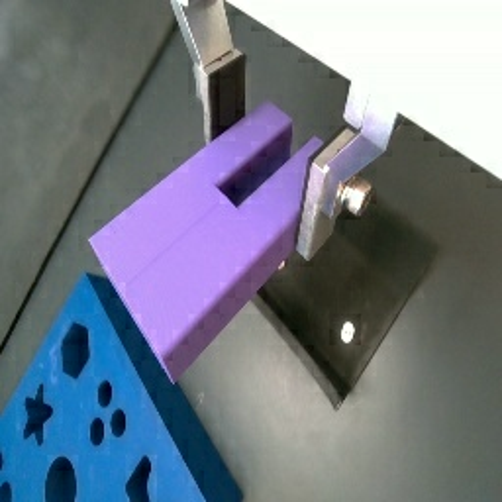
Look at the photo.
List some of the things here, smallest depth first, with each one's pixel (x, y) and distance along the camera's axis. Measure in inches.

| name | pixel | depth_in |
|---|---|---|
| black metal plate | [340, 304] | 10.2 |
| blue shape sorter board | [95, 414] | 11.4 |

